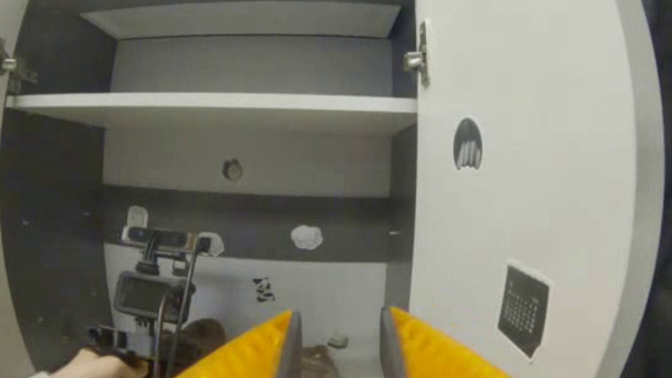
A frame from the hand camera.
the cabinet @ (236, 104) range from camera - 362 mm
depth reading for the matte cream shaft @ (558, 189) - matte cream shaft not found
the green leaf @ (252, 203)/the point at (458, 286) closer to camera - no green leaf in view
